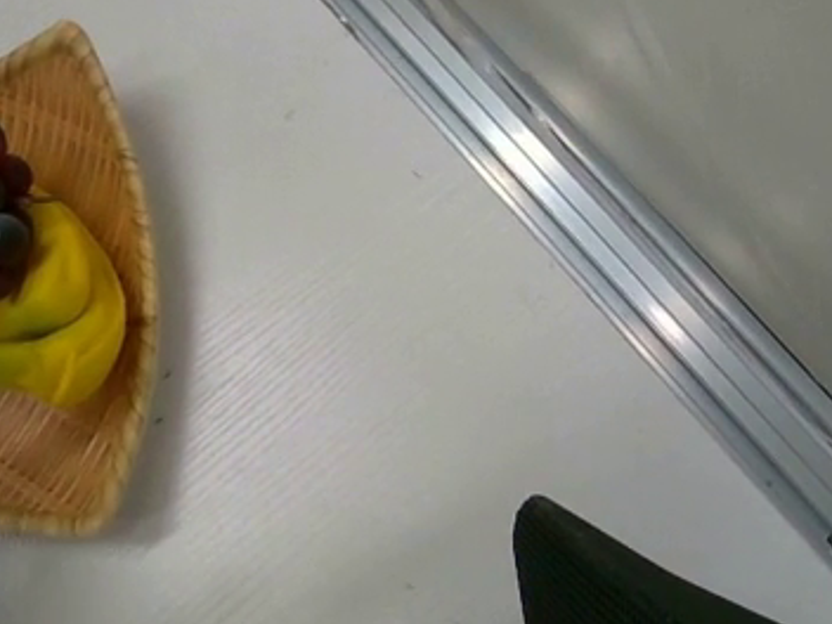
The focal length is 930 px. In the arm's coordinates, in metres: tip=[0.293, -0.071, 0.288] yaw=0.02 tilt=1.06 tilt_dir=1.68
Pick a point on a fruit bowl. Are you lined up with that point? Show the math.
Fruit bowl: pixel (48, 469)
Where the gripper would land if lowered vertically: (376, 545)
Error right in the image ~ -0.146 m
Error up in the image ~ 0.034 m
Image right, in the arm's axes = (cos(yaw), sin(yaw)) = (cos(0.02), sin(0.02)) = (1.000, 0.020)
Image up, in the arm's axes = (-sin(yaw), cos(yaw)) = (-0.020, 1.000)
Move = error right * image right + error up * image up = -0.146 * (1.000, 0.020) + 0.034 * (-0.020, 1.000) = (-0.147, 0.031) m
Target = tip + move = (0.293, -0.071) + (-0.147, 0.031) = (0.146, -0.040) m
Distance to move = sqrt((-0.147)**2 + 0.031**2) = 0.150 m
Lined up (within 0.02 m)? 0.150 >= 0.02, so no
